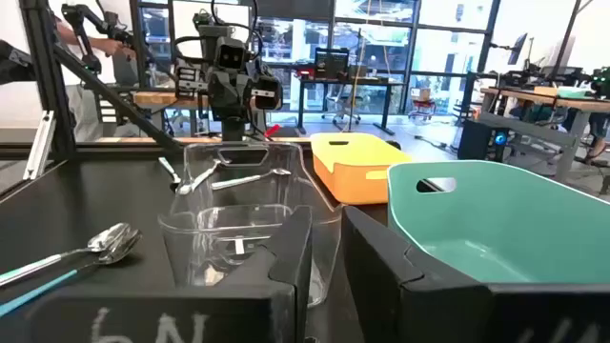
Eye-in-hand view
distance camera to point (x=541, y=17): 11.1 ft.
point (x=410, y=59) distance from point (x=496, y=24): 3.8 ft.
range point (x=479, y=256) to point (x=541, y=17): 13.9 ft.
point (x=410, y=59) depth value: 14.0 ft.
